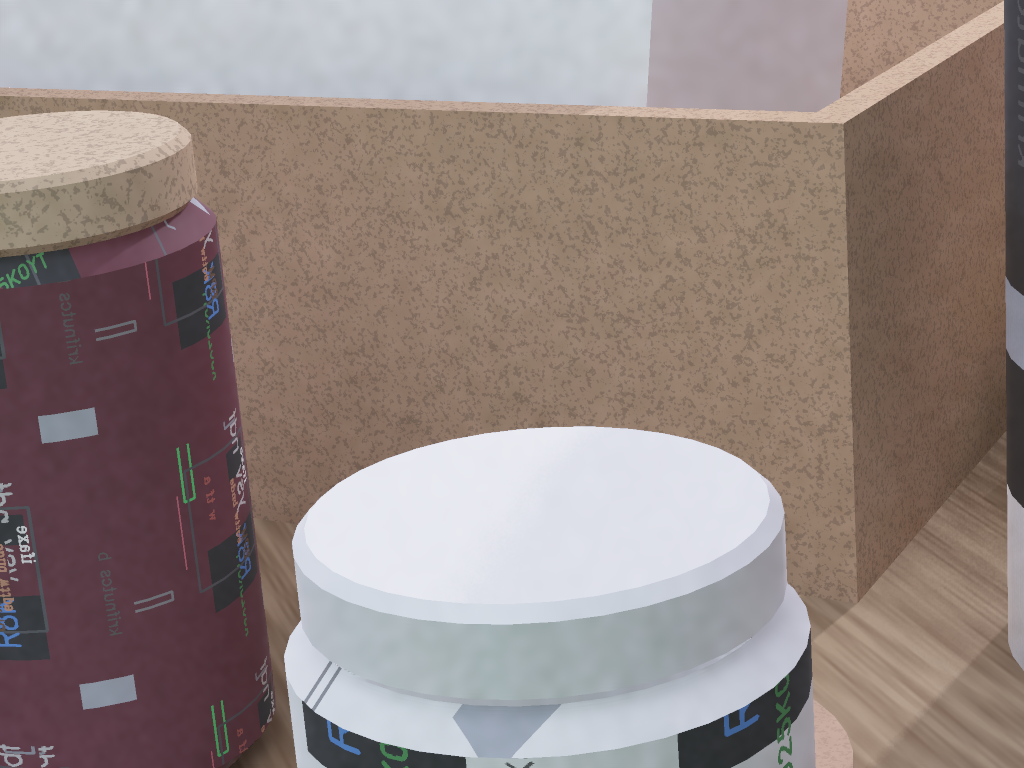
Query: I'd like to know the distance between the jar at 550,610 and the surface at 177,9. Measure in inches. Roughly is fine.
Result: 15
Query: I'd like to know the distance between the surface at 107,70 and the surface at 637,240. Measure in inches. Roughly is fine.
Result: 7
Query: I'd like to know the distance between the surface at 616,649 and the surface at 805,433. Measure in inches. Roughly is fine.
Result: 10
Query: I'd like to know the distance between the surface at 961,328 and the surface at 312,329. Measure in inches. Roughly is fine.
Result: 7
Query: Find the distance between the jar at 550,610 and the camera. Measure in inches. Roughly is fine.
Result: 11
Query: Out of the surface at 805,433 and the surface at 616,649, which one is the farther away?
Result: surface at 805,433
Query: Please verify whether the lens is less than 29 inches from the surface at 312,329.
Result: yes
